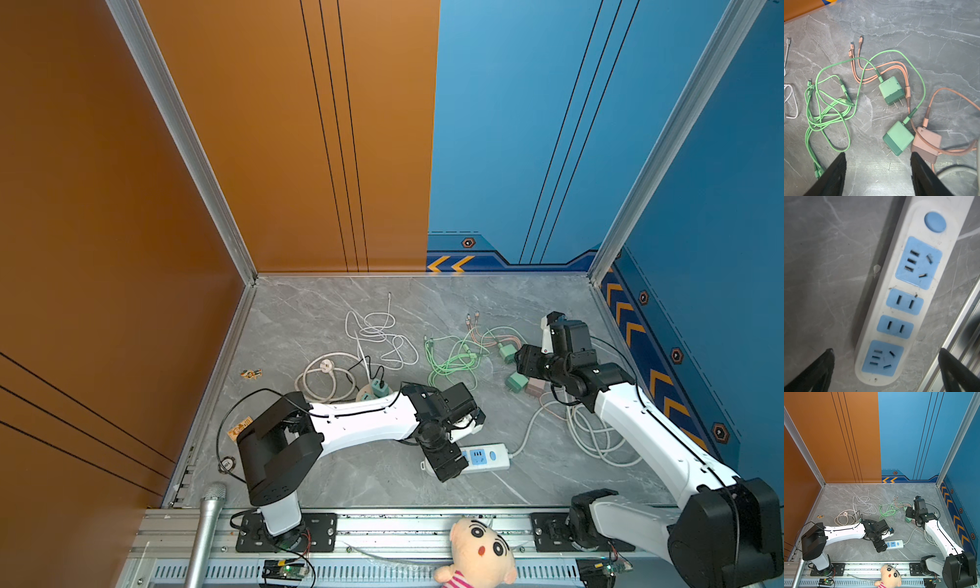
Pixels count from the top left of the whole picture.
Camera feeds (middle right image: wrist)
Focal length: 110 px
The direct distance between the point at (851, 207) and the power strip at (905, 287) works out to 8.6 centimetres.
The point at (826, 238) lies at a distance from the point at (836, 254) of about 1.5 centimetres.
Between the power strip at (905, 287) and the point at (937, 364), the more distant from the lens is the point at (937, 364).
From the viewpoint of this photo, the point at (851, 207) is 10.2 centimetres away.
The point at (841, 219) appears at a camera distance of 10.4 centimetres.
